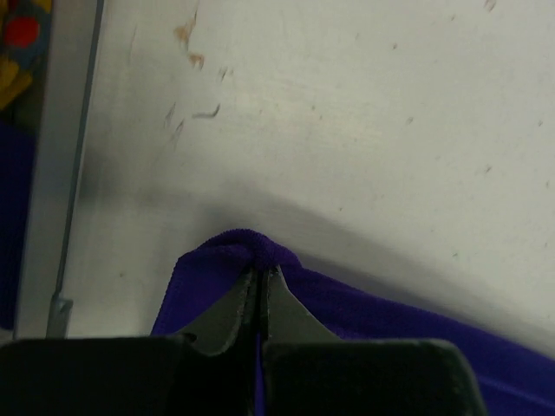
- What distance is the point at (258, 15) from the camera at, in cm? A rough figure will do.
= 18
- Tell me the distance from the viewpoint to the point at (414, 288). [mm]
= 257
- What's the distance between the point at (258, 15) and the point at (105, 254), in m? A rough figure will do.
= 0.16
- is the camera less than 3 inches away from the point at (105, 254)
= no
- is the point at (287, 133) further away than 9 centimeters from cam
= yes
